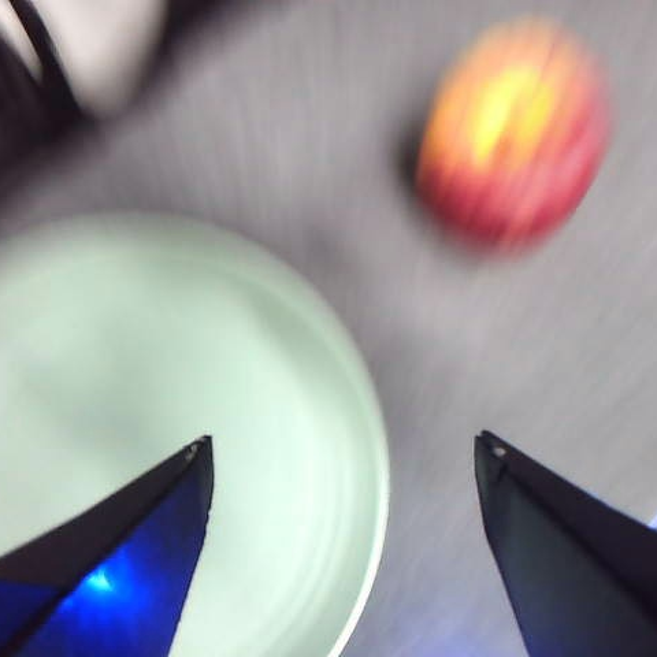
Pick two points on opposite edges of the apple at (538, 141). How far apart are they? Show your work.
Physical span ≈ 6.5 cm
Edges: (433, 106), (601, 162)
Apparent span = √((601 - 433)² + (162 - 106)²) = 177 px
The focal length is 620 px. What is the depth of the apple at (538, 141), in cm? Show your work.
Distance = focal length × physical span / apparent span = 620 × 6.5 / 177 = 22.8 cm
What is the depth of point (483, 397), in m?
0.269
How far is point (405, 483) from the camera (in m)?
0.258
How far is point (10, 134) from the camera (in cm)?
26.8
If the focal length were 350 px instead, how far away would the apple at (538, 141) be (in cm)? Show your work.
Distance = focal length × physical span / apparent span = 350 × 6.5 / 177 = 12.9 cm
